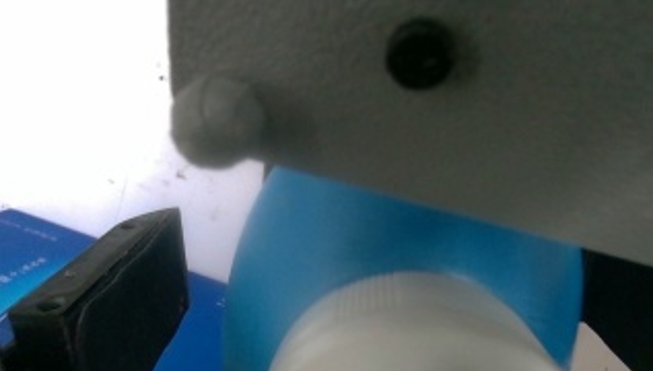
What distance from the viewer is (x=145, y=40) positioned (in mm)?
342

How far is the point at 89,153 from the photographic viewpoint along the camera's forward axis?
36.1 cm

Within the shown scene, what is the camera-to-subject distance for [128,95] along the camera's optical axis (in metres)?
0.35

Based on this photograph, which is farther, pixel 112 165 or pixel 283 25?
pixel 112 165

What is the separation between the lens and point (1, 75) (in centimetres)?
35.3

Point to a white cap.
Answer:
[415,363]

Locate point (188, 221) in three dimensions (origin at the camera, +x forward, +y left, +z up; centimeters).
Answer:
(36.8, 11.3, -3.0)

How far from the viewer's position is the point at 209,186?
36.0 centimetres

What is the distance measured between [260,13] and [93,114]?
0.36 meters

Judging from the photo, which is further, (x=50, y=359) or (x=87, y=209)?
(x=87, y=209)

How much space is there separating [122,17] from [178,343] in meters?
0.24

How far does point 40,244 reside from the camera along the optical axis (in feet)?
1.10

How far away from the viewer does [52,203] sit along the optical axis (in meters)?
0.37

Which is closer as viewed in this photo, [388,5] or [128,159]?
[388,5]

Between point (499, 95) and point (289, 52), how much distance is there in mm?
20

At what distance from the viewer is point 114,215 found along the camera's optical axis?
1.213ft

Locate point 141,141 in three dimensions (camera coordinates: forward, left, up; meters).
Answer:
(0.357, 0.147, 0.035)
